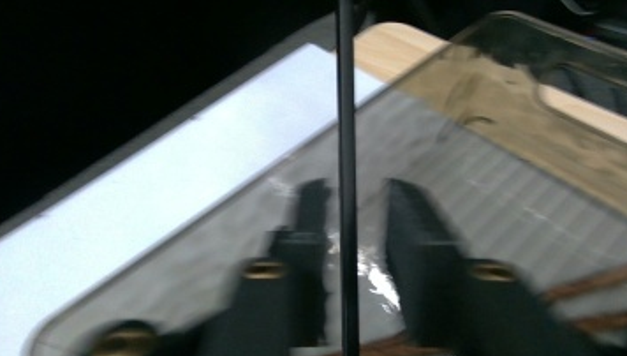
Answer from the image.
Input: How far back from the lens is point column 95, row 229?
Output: 25.2 cm.
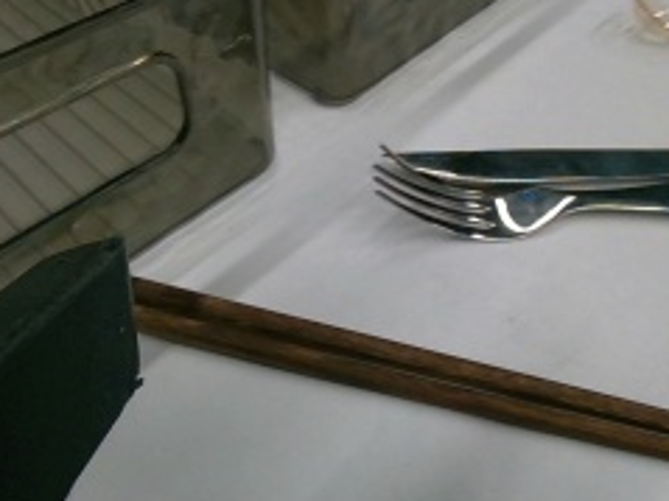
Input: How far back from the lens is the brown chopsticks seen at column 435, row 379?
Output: 16.3 cm.
